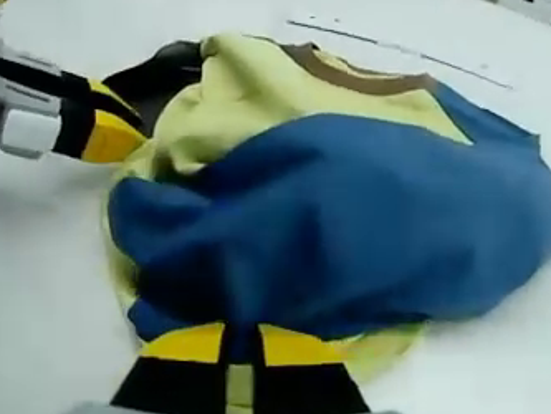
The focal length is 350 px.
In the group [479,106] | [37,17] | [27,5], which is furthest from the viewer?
[27,5]

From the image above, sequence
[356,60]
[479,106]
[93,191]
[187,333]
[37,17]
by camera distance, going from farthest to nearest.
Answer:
[37,17]
[356,60]
[479,106]
[93,191]
[187,333]

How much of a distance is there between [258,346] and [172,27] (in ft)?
1.421

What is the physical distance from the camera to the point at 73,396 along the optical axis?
0.361 feet

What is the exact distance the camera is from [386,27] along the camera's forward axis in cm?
41.4

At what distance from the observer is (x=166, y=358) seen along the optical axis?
0.088m

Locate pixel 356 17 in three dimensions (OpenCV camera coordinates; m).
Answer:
(0.125, -0.268, 0.442)

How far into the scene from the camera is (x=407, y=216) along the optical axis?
0.404ft

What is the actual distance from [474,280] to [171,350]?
0.395ft

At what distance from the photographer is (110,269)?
154 millimetres

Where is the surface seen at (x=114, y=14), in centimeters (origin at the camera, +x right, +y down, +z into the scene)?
(-26.9, -32.5, 47.9)

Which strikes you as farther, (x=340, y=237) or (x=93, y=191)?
(x=93, y=191)

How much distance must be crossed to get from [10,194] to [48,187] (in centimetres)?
3.1

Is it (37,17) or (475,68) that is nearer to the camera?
(475,68)

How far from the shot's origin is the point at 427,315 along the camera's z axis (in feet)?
0.444

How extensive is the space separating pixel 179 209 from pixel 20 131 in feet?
0.314

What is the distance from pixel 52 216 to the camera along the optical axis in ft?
0.575

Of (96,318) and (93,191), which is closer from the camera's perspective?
(96,318)

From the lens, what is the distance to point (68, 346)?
12.5 centimetres

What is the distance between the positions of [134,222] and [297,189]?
73 mm

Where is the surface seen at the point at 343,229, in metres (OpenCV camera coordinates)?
(0.023, 0.008, 0.119)

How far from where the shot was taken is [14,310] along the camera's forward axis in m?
0.131

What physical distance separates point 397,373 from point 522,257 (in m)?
0.079
